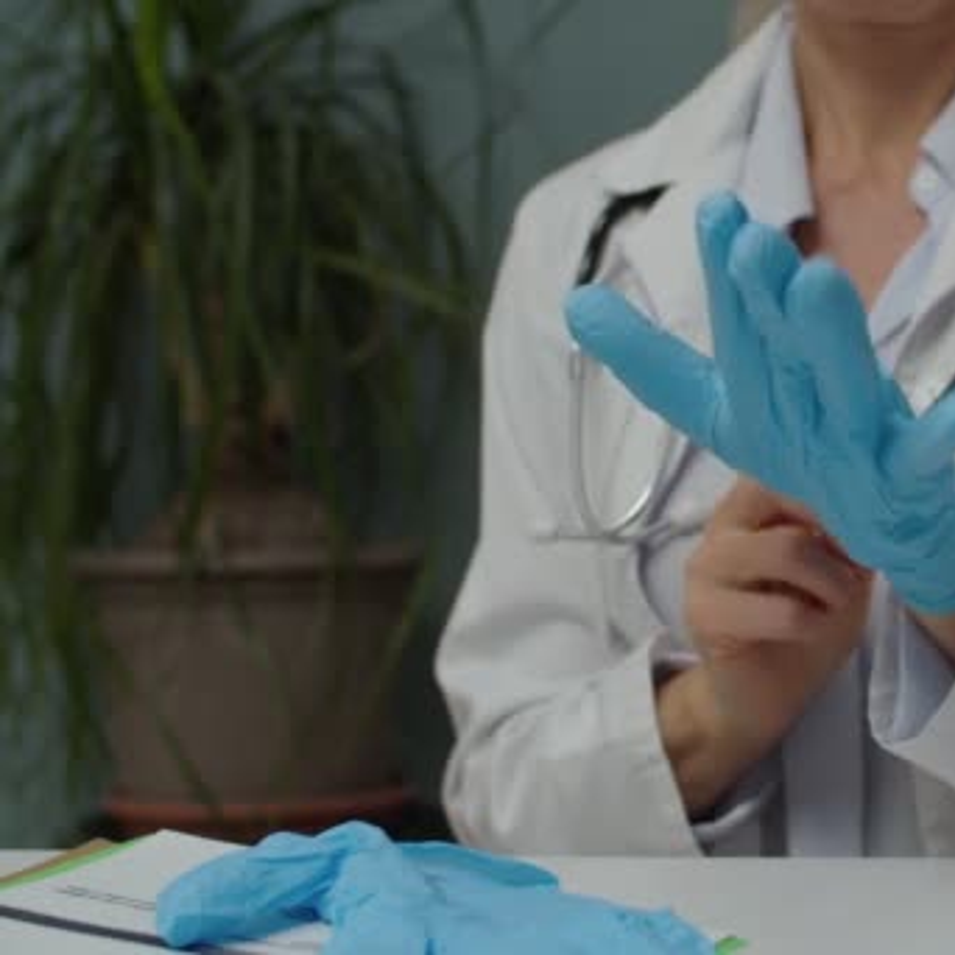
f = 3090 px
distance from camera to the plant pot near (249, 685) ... 235.1 centimeters
